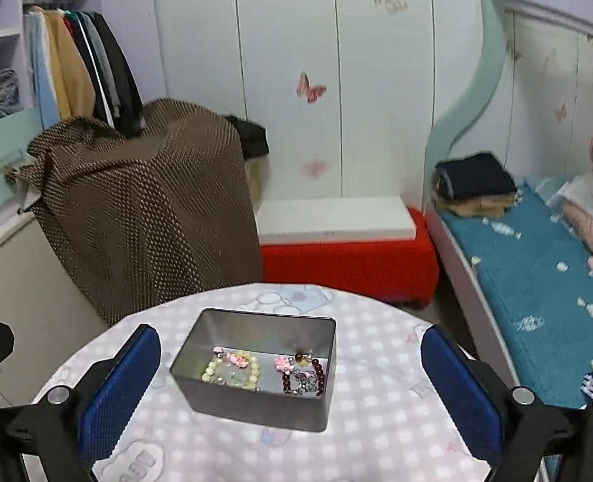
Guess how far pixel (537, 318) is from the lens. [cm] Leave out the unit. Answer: 66.1
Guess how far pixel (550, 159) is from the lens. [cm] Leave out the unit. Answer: 120.9
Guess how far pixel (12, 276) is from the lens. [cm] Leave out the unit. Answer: 61.9
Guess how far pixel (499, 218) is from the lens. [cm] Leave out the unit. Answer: 109.1
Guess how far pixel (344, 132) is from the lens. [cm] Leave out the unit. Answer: 130.7
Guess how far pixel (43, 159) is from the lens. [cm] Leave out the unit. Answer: 70.0
